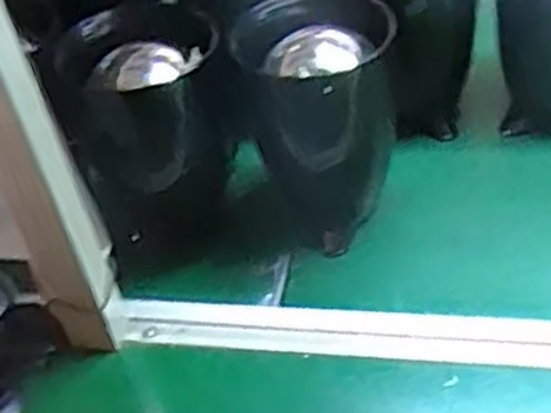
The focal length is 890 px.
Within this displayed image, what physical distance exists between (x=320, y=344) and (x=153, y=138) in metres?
0.223

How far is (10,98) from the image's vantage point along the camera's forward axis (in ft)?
2.046

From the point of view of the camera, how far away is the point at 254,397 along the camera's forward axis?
67.5 centimetres

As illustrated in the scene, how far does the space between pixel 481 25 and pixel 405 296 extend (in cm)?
28.1

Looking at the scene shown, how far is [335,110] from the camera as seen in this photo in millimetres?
760

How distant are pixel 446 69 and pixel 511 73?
0.063 metres

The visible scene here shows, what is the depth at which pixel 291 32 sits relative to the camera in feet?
2.392

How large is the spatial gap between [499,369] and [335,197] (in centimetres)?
22.0

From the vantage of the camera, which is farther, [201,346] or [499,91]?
[499,91]

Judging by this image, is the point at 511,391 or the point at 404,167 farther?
the point at 404,167

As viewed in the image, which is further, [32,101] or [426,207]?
[426,207]

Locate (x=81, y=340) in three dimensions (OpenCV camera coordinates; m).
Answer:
(-0.158, 0.111, 0.745)

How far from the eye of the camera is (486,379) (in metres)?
0.661

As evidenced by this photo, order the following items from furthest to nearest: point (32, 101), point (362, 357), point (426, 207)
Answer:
point (426, 207), point (362, 357), point (32, 101)

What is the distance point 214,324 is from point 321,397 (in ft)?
0.387

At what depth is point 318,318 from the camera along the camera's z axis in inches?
28.15

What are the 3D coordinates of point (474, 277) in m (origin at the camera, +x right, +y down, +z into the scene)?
(0.168, 0.060, 0.737)

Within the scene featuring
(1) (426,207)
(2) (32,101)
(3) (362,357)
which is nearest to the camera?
(2) (32,101)

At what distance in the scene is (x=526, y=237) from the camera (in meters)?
0.755

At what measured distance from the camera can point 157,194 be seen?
0.800 m

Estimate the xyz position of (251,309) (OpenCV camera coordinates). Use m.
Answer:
(-0.019, 0.085, 0.737)

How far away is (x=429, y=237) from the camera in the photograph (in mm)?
771

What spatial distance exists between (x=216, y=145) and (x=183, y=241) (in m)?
0.101
